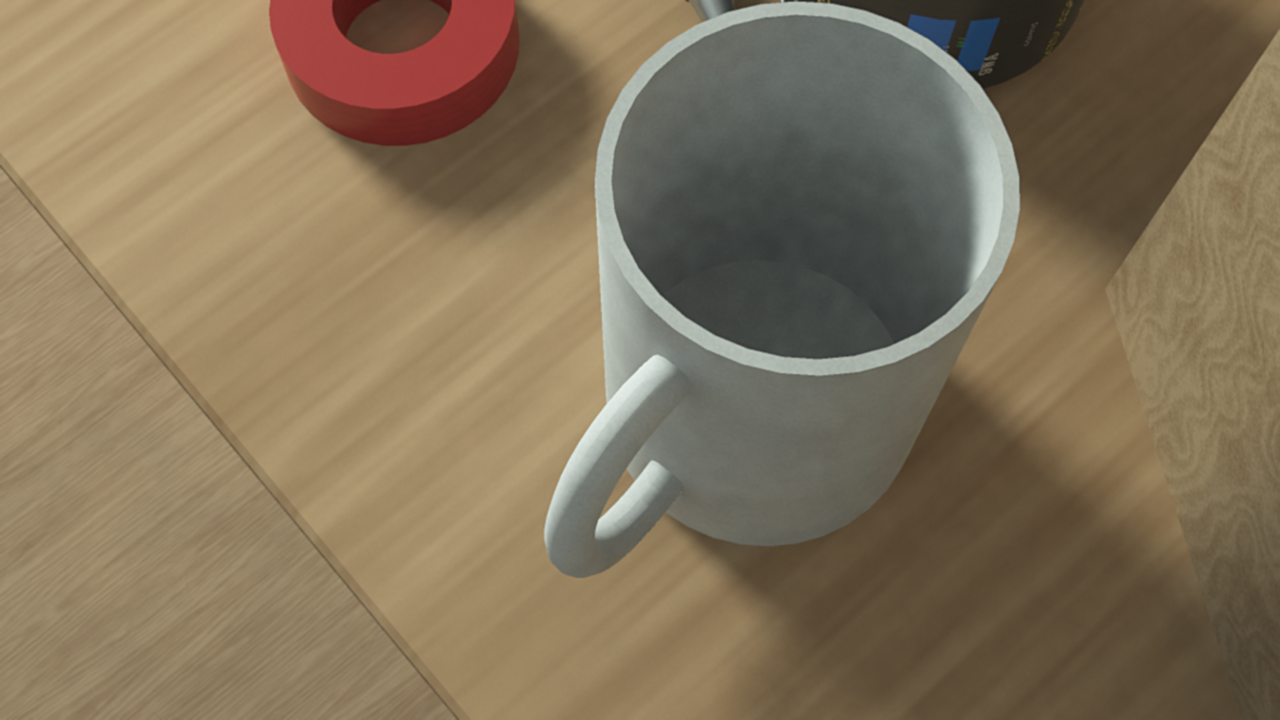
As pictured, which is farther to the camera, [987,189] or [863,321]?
[863,321]

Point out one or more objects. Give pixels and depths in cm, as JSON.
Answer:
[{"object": "mug", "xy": [782, 249], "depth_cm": 38.5}]

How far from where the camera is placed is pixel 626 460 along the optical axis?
0.913 feet

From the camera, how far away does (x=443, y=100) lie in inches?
15.51

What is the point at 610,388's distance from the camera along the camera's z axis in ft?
1.14

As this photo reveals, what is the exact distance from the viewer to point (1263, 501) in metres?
0.32

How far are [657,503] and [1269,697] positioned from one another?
5.58 inches

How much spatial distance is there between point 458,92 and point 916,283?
0.13m

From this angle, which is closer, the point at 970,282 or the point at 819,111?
the point at 970,282

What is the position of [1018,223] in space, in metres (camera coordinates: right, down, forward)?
(0.100, -0.036, 0.400)

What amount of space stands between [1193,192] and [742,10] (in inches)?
4.48

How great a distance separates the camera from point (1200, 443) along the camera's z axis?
350 mm

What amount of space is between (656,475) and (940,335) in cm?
9.3

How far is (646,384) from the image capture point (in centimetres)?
27.9

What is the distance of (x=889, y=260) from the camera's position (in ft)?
1.18

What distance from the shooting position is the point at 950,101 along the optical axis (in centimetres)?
29.3

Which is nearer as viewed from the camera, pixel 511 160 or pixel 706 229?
pixel 706 229

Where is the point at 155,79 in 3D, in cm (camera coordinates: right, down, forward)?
(-13.3, -7.7, 41.6)
